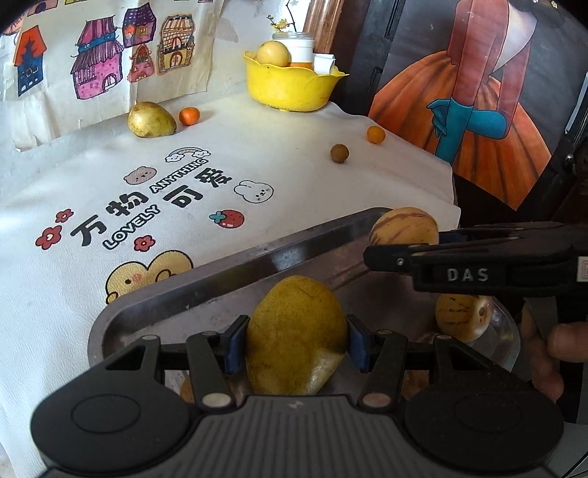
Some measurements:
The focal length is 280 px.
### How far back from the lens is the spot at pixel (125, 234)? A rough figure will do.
0.20 metres, roughly.

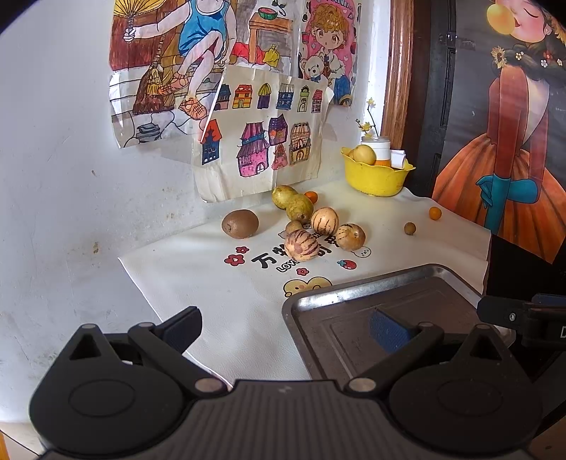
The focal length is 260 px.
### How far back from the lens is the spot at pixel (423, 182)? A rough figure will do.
0.89 metres, roughly.

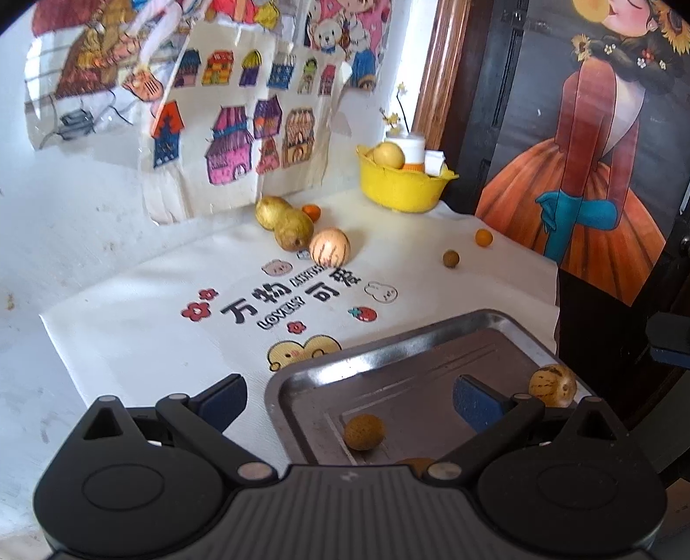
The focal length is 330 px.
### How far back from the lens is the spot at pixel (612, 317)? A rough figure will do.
0.74 metres, roughly.

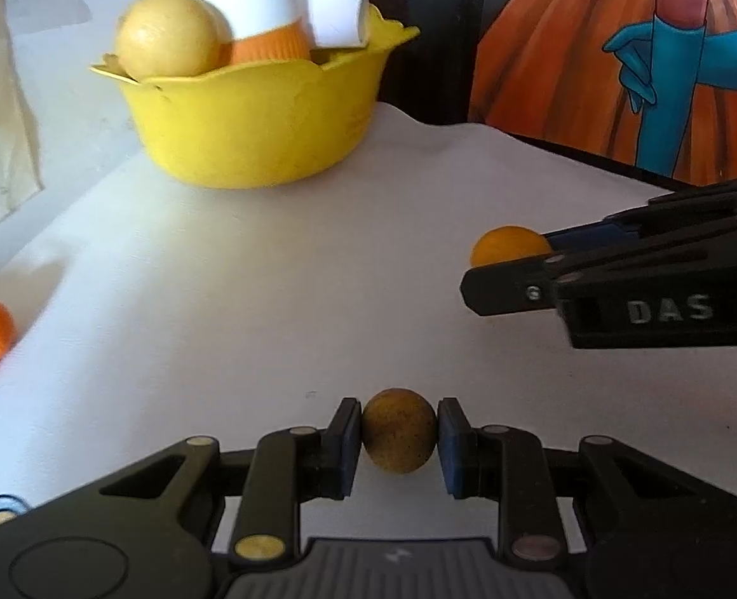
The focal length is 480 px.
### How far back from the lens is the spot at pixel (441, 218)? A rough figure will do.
0.28 metres, roughly.

